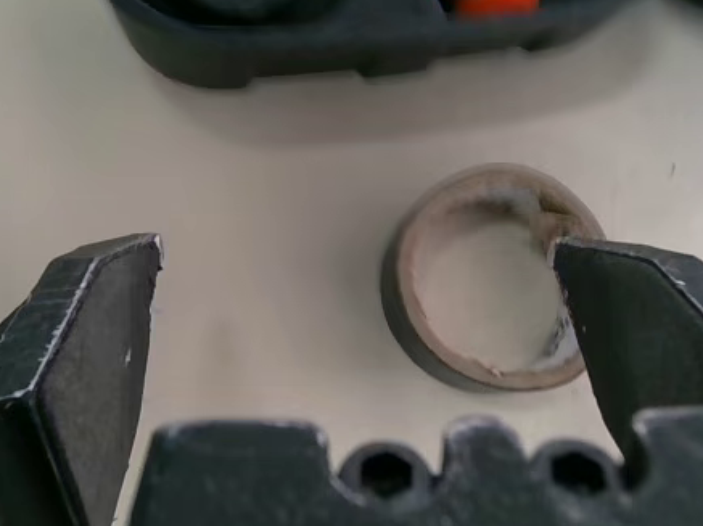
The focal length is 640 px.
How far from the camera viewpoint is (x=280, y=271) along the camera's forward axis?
148 millimetres

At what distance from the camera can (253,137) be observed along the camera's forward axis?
0.153m

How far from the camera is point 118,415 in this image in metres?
0.078

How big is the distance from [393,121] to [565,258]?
0.239 ft

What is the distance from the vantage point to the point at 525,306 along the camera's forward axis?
15.2 cm

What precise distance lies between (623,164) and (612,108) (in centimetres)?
1.6

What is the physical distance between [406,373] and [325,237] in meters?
0.037

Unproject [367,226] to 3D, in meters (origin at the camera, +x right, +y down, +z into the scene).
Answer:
(0.004, -0.009, 0.156)

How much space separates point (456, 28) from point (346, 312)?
0.069 meters

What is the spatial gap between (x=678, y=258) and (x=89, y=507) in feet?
0.247

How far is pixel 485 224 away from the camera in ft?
0.507

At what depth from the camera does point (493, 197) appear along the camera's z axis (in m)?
0.154

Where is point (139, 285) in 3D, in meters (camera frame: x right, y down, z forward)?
(-0.031, 0.003, 0.092)

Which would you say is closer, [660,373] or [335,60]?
[660,373]

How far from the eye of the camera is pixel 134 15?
0.128 meters

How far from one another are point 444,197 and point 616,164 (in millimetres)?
56

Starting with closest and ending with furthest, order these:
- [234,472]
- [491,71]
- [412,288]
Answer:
[234,472], [412,288], [491,71]

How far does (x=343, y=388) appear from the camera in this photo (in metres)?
0.145

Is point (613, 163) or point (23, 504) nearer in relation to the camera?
point (23, 504)

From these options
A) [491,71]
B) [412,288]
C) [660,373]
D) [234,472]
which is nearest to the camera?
[234,472]

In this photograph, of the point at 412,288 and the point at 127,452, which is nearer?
the point at 127,452

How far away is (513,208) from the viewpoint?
0.157m

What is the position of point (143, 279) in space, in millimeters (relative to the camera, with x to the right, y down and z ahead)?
(-31, 2, 95)
